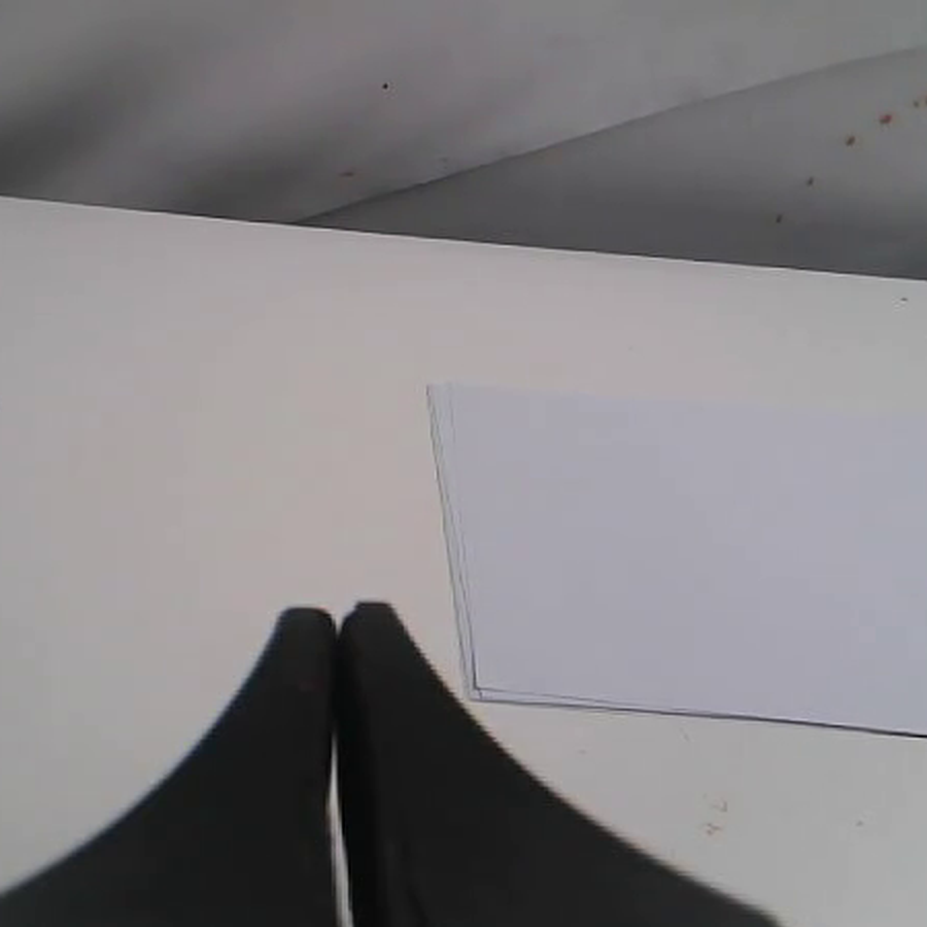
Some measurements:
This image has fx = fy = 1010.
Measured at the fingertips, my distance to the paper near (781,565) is 35 centimetres.
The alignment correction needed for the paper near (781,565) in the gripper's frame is 19 centimetres right and 12 centimetres down.
